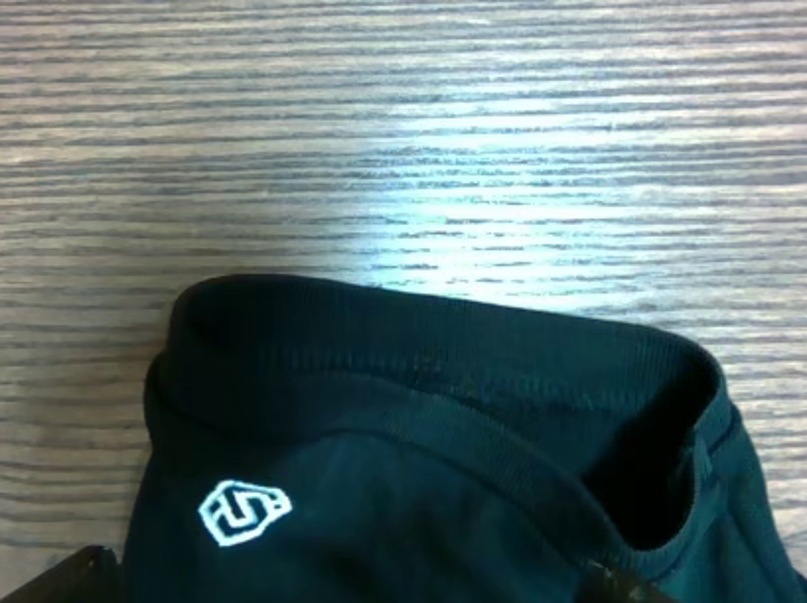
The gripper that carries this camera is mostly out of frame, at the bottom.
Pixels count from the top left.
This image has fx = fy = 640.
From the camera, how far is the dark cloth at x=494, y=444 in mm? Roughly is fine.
146
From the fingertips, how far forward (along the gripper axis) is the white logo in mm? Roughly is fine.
43
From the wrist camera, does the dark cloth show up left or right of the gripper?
right
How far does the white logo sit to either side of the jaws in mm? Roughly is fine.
left: 24
